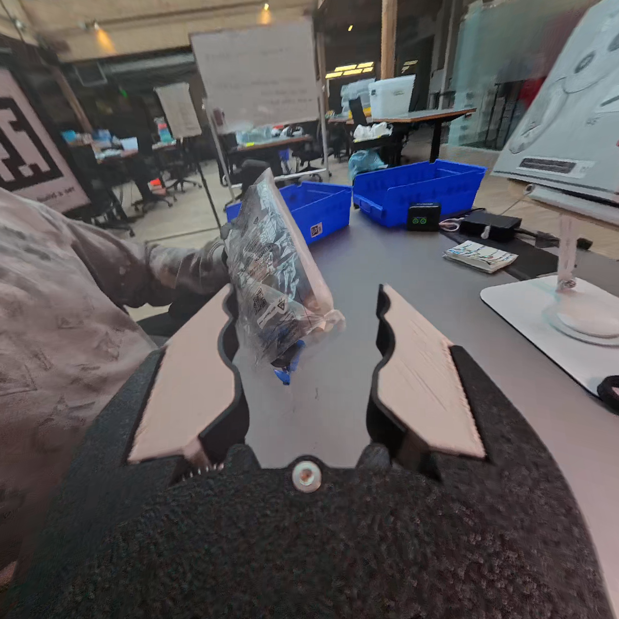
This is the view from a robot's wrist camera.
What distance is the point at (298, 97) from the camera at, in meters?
Approximately 2.149m.

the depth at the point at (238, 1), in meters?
Approximately 4.891m.

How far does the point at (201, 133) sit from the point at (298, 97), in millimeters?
Approximately 846mm.

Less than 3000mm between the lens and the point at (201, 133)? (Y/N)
Y.

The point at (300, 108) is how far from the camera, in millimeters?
Approximately 2191mm.

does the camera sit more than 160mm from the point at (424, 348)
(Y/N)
N.

